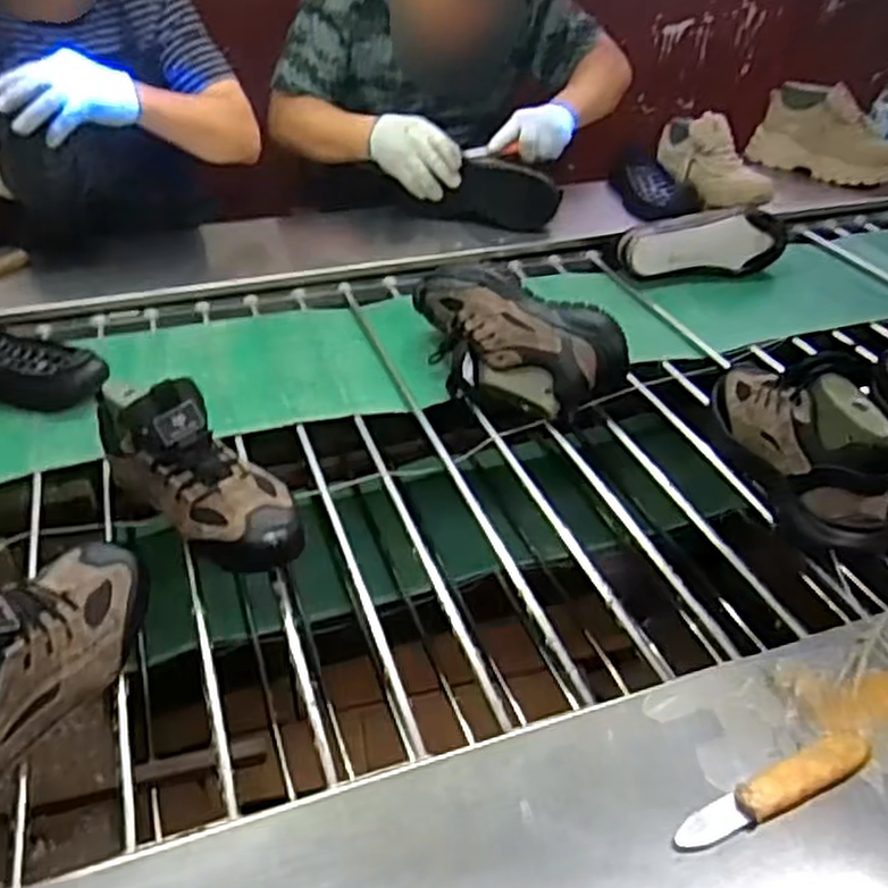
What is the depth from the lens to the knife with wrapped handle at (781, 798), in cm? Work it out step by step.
Opposite edges: (673, 845), (867, 740)
Physical span parallel to the image plane ≈ 14.7 cm
Span in the image = sqrt((867 - 673)^2 + (845 - 740)^2) = 221 px
Focal length ≈ 840 px
Depth = focal length * physical span / span in the image = 840 * 14.7 / 221 = 55.9 cm
